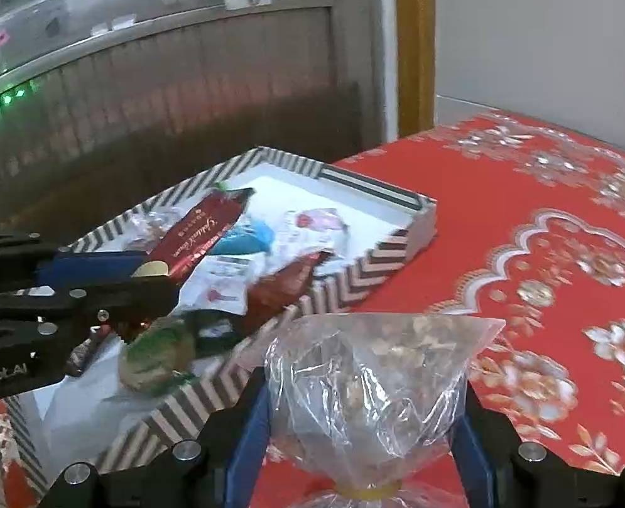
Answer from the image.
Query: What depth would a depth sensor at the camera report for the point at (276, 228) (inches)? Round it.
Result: 12 inches
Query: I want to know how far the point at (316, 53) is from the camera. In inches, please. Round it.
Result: 24 inches
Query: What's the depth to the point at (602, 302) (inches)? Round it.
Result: 9 inches
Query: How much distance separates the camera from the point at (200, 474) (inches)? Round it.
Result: 3 inches
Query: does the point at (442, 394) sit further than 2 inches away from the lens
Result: Yep
